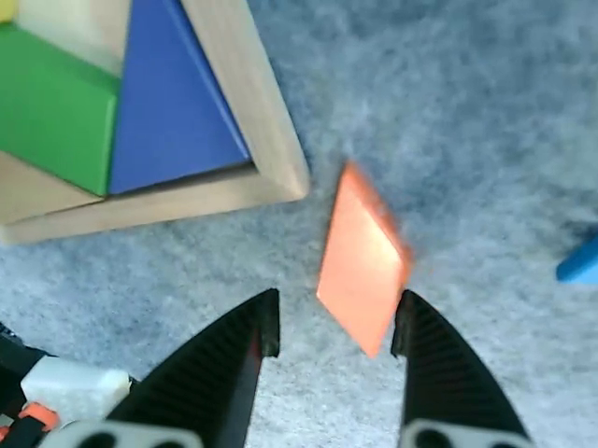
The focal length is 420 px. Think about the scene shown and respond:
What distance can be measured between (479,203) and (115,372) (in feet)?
0.591

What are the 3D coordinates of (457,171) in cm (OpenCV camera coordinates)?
(3.6, -1.3, 10.4)

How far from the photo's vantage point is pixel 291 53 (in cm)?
9.6

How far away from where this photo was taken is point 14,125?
114mm

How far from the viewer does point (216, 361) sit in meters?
0.095

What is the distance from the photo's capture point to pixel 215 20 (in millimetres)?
88

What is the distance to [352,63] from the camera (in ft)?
0.310

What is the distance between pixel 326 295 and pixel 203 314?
5.7 cm

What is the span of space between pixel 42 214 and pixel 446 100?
125 mm

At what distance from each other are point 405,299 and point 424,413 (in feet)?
0.148

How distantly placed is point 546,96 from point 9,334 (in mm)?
250

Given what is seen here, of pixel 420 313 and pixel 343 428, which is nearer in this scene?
pixel 420 313

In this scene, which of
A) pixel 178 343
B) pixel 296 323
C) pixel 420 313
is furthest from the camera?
pixel 178 343

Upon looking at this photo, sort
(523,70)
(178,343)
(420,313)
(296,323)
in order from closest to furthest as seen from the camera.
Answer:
(523,70), (420,313), (296,323), (178,343)

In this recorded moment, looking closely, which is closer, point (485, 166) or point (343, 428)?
point (485, 166)

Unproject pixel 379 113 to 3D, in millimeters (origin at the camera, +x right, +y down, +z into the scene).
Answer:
(17, -26, 100)

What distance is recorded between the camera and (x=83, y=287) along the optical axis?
0.172 m

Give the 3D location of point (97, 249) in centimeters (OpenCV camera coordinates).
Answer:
(-7.8, 0.9, 15.6)

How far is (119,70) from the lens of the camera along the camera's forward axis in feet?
0.347

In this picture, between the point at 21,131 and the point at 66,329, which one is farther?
the point at 66,329

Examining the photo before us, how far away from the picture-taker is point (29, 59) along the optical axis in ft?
0.331

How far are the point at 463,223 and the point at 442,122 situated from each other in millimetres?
30

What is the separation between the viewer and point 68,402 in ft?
0.687
